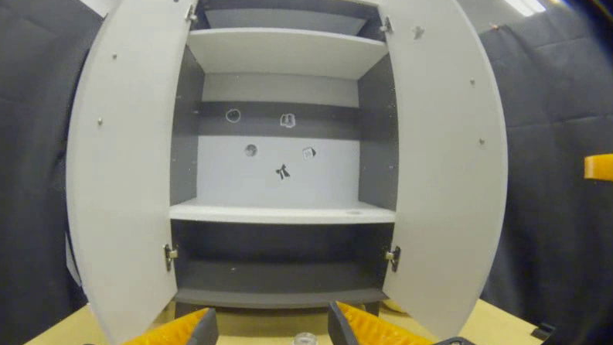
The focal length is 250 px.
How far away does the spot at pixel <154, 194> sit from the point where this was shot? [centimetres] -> ~35.3 centimetres.
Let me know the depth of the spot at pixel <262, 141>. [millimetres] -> ~708 millimetres.
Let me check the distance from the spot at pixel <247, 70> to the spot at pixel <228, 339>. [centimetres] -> ~82.2 centimetres.
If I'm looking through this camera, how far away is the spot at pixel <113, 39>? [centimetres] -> ~19.2 centimetres.
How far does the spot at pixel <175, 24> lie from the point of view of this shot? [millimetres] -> ~360 millimetres.
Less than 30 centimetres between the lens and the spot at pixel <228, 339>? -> No.
